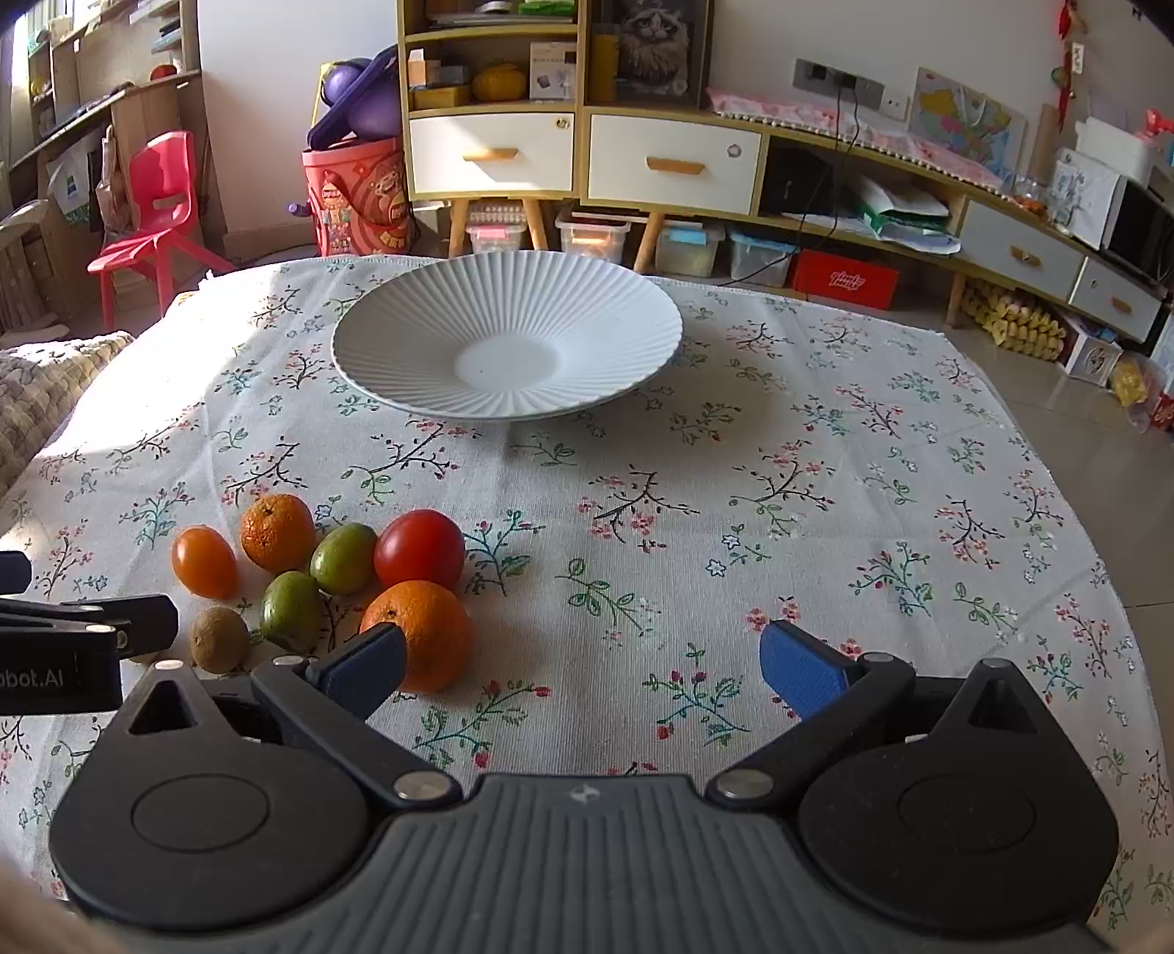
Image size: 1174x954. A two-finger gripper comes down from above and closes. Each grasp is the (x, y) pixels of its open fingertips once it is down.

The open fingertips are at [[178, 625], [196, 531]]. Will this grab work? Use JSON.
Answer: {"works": true}

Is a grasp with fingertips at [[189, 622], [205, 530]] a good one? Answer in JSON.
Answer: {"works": true}

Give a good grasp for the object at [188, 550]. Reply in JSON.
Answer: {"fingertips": [[168, 595], [230, 530]]}

